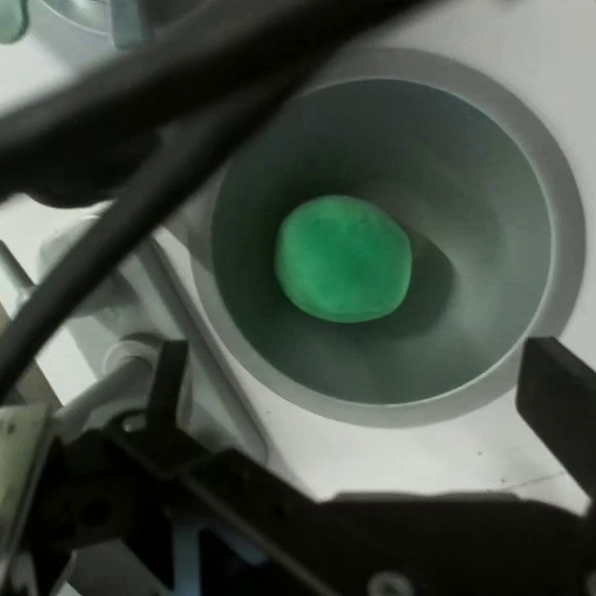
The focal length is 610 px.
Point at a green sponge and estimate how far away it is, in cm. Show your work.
Position in the image: (343, 247)
Edge pixels: (275, 253), (411, 265)
Apparent span = sqrt((411 - 275)^2 + (265 - 253)^2) = 137 px
Actual span ≈ 6.2 cm
Depth = focal length * actual span / apparent span = 610 * 6.2 / 137 = 27.6 cm
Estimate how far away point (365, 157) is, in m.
0.269
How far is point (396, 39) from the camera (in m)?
0.240
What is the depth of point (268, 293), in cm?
30.1
